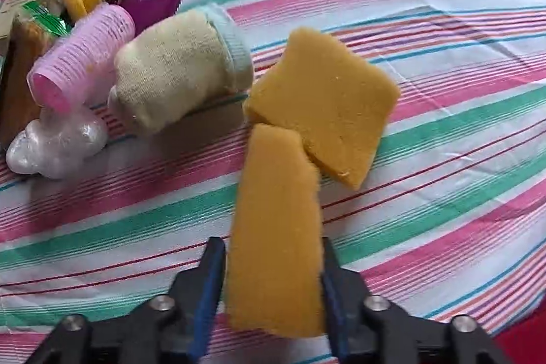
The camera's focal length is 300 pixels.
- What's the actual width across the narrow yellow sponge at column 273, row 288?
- Roughly 3.1 cm.
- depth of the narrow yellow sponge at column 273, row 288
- Roughly 9.1 cm.
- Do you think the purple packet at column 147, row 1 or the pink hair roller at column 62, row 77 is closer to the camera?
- The pink hair roller.
